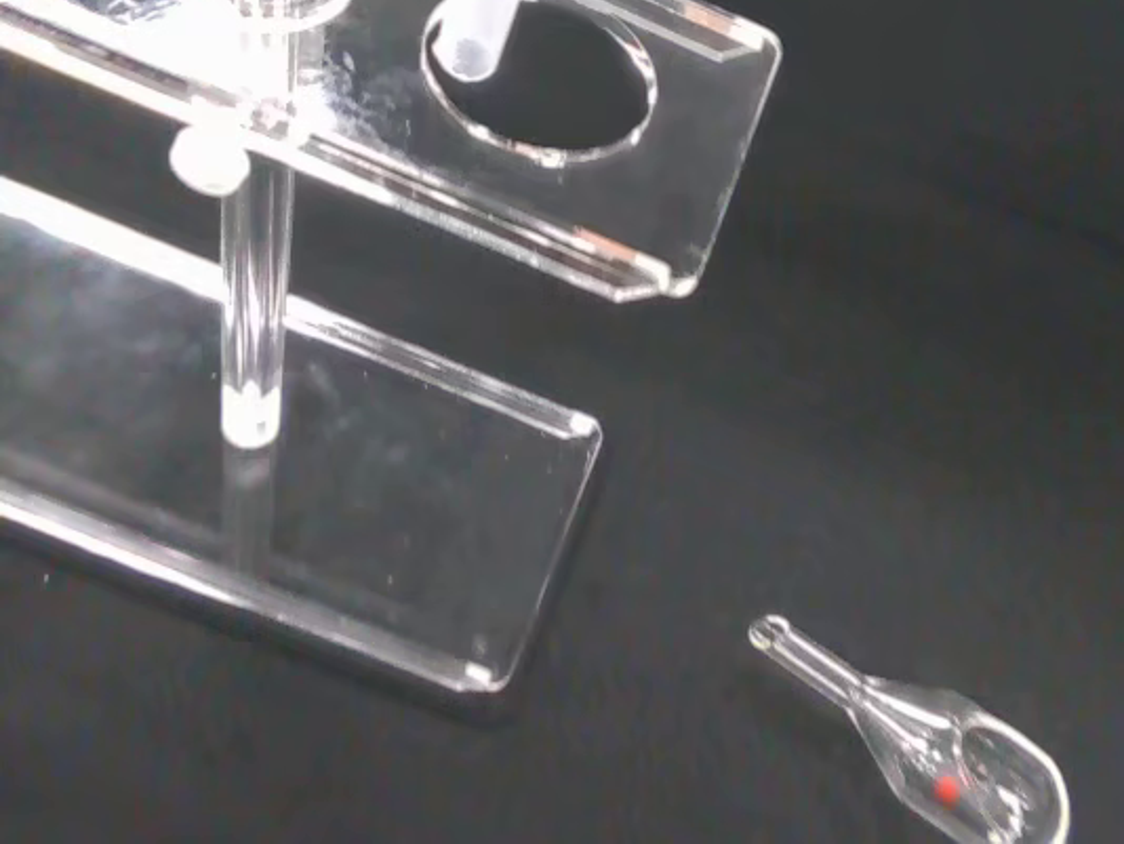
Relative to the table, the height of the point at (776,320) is 0 cm.
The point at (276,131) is 18 cm above the table.
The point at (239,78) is 18 cm above the table.
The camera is 36 cm above the table.
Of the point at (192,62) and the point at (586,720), the point at (586,720) is lower.
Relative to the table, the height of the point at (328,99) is 18 cm.
